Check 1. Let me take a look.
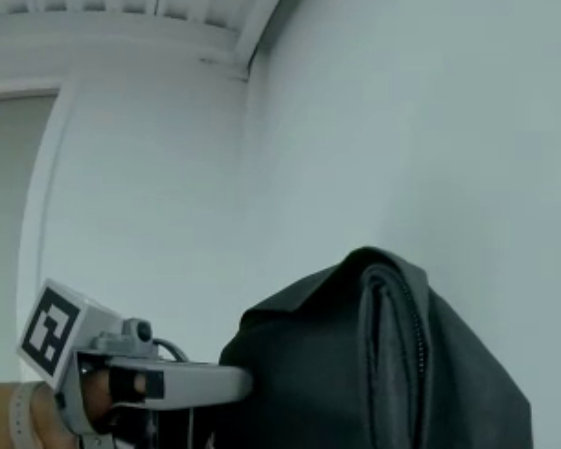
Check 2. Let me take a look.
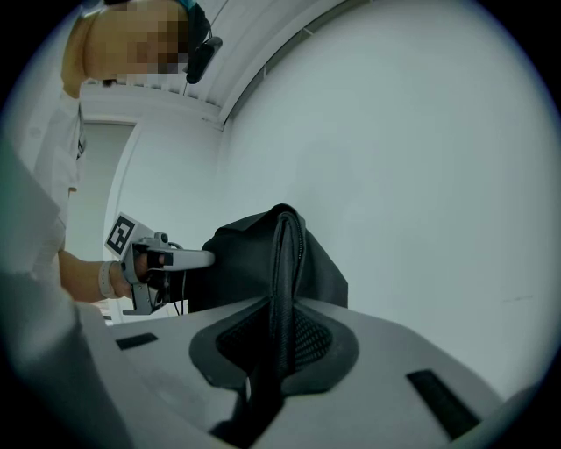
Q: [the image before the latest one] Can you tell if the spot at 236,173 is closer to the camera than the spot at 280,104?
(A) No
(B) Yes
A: A
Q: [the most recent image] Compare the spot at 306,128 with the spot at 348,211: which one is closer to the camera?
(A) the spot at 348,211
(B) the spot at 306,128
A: A
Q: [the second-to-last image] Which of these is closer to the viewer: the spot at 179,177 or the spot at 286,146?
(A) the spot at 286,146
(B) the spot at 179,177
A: A
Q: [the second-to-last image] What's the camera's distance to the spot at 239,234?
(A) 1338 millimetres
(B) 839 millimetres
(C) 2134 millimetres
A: A
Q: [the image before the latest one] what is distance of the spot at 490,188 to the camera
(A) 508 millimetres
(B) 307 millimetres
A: B
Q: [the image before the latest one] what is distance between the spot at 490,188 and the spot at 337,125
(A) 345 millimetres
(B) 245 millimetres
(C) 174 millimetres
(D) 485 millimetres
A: D
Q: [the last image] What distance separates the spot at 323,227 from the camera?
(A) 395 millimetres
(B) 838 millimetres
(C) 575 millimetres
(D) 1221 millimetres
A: A
